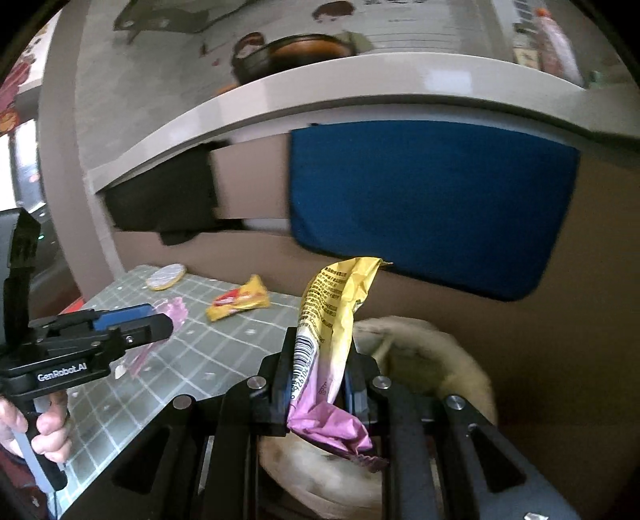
does the camera sit more than 48 centimetres from pixel (301, 171)
Reply YES or NO. NO
Judging by depth only, is pixel (288, 412) nearer to the viewer than pixel (439, 348)? Reply YES or NO. YES
what's the gap in depth from pixel (392, 298) to pixel (181, 82) approximately 49.7 centimetres
Say the depth of pixel (213, 284). approximately 49.7 centimetres
Report the depth value at pixel (155, 246). approximately 59.0 centimetres
What's the distance between pixel (181, 82) and pixel (213, 284)? approximately 118.0 centimetres
